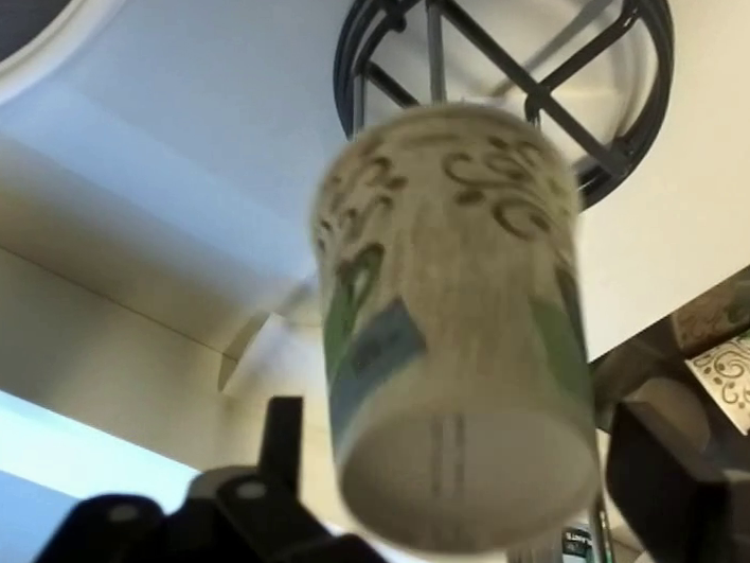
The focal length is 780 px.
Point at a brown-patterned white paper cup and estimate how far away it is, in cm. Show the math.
Location: (446, 212)
Endpoints: (324, 338), (580, 320)
Size in the image = √((580 - 324)² + (338 - 320)²) = 257 px
Physical size ≈ 6.3 cm
Distance from the camera = focal length × physical size / size in the image = 780 × 6.3 / 257 = 19.1 cm
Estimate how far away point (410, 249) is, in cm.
19.5
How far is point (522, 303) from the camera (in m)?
0.180
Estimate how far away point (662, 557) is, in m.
0.140
